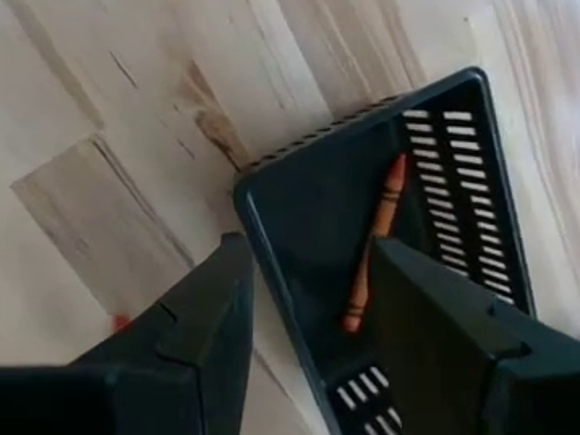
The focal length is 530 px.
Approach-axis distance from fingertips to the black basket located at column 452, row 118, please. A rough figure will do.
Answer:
12cm
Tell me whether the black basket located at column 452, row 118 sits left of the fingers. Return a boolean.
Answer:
false
